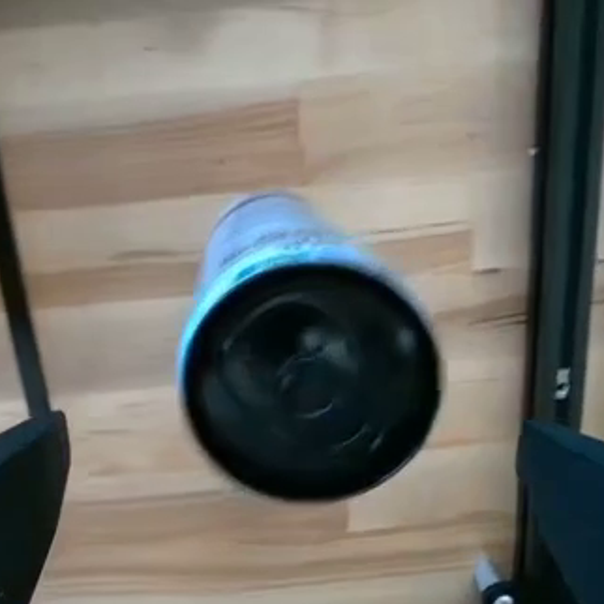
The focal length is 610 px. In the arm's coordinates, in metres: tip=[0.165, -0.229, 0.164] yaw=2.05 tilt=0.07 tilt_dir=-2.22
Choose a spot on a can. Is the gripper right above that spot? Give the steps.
Can: at (312, 383)
Spot straight below the gripper: (303, 398)
Offset right in the image ≈ 0.002 m
Offset up in the image ≈ 0.004 m
Image right, in the arm's axes = (cos(yaw), sin(yaw)) = (cos(2.05), sin(2.05)) = (-0.461, 0.887)
Image up, in the arm's axes = (-sin(yaw), cos(yaw)) = (-0.887, -0.461)
Move = offset right · image right + offset up · image up = 0.002 · (-0.461, 0.887) + 0.004 · (-0.887, -0.461) = (-0.004, 0.000) m
New position = tip + move = (0.165, -0.229) + (-0.004, 0.000) = (0.161, -0.229) m
Distance to move = √((-0.004)² + 0.000²) = 0.004 m
Lined up (within 0.02 m)? 0.004 < 0.02, so yes
